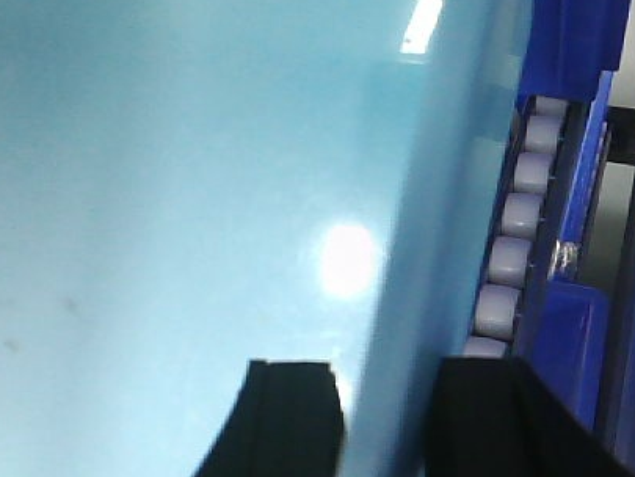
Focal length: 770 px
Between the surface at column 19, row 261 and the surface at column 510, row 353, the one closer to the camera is the surface at column 19, row 261.
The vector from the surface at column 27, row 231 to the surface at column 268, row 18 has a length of 4 inches.
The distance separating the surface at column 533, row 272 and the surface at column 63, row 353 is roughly 12 inches.
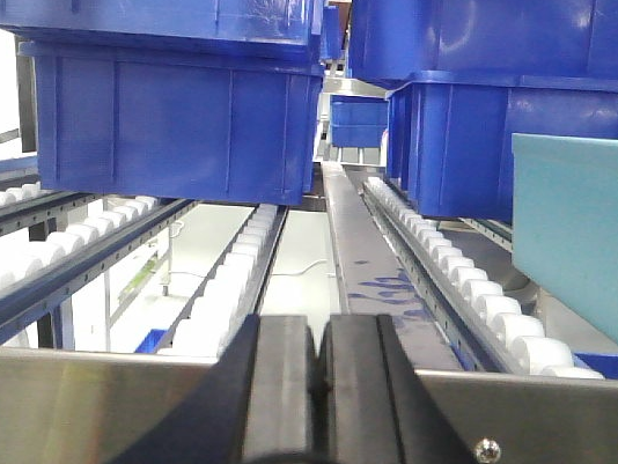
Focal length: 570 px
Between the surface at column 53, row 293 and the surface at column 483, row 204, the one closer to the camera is the surface at column 53, row 293.
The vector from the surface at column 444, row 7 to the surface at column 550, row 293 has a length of 17 inches.
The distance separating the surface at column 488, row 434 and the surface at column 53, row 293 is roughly 13 inches.
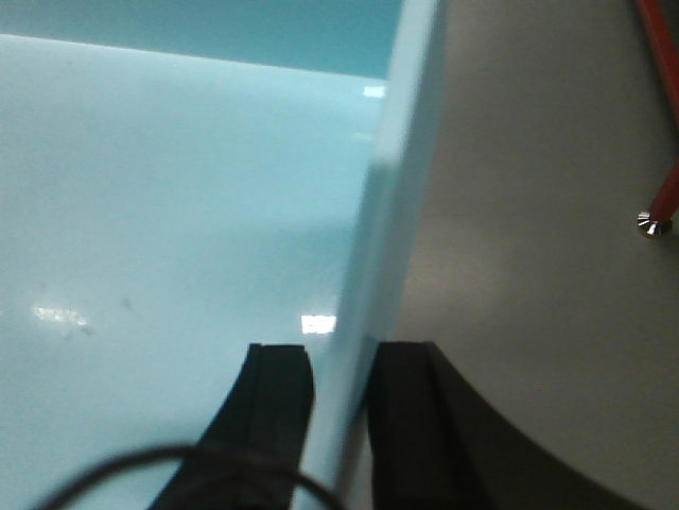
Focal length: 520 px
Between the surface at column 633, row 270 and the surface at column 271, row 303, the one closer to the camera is the surface at column 271, row 303.
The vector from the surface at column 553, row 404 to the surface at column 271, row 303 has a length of 45 inches.
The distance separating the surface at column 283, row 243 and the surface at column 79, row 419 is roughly 4 inches.
